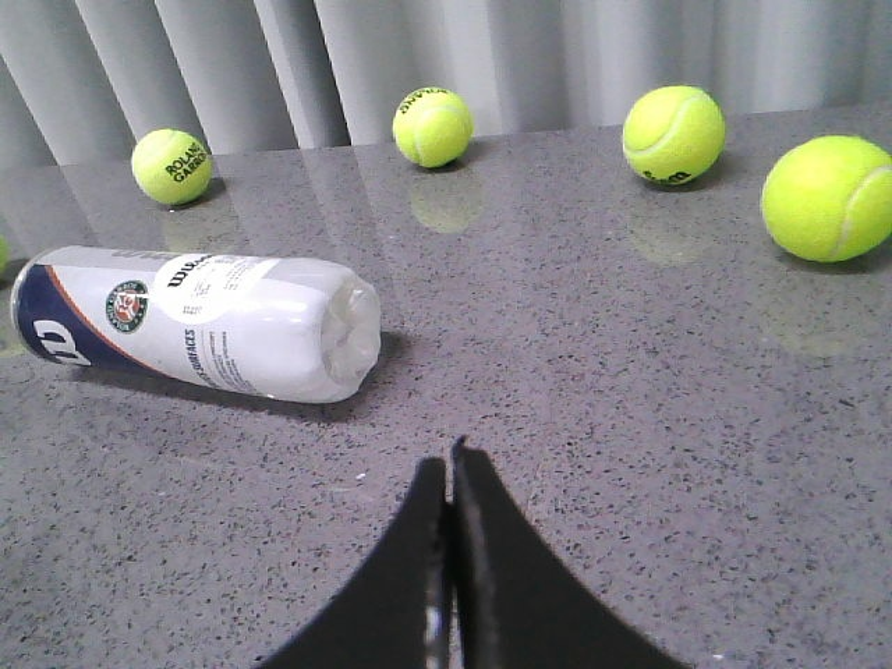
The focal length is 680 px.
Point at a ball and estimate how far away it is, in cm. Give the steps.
Pixel: (673, 128)
Endpoints: (674, 85), (674, 184)
Span in pixels = 184 − 85 = 99 px
Real span ≈ 6.6 cm
Distance from the camera = focal length × real span / span in pixels = 680 × 6.6 / 99 = 45.3 cm
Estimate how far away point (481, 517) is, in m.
0.09
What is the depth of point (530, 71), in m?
0.63
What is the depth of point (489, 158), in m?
0.61
